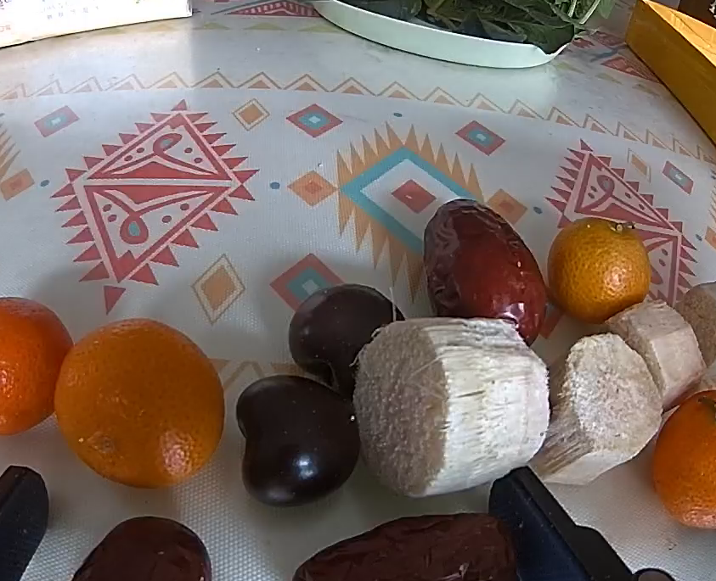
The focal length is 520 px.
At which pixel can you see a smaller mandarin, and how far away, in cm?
[3,365], 9.1 cm

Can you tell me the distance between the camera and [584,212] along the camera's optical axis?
0.193 meters

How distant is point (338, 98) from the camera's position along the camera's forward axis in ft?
0.720

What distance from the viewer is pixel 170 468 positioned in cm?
9.1

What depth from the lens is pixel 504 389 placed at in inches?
3.65

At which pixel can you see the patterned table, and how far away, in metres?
(135,104), 0.203 metres

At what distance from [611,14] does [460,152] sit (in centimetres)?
35.9

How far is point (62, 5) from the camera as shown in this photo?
0.230 m

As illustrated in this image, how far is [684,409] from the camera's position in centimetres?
11.3

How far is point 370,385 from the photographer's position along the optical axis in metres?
0.102

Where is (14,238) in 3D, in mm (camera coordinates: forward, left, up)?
(147, 114, 19)

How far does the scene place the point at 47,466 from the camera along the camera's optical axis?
10.3 cm

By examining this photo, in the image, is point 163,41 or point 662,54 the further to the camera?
point 662,54

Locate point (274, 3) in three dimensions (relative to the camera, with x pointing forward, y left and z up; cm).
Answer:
(29.4, 4.6, 18.4)

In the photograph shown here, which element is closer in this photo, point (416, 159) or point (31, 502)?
point (31, 502)

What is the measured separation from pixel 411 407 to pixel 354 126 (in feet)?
0.475

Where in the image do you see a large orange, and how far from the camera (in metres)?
(139,401), 0.087 metres

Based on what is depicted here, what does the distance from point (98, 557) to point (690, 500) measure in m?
0.131

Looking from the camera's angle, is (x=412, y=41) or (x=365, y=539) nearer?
(x=365, y=539)

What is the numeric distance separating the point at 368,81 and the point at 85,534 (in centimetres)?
21.8
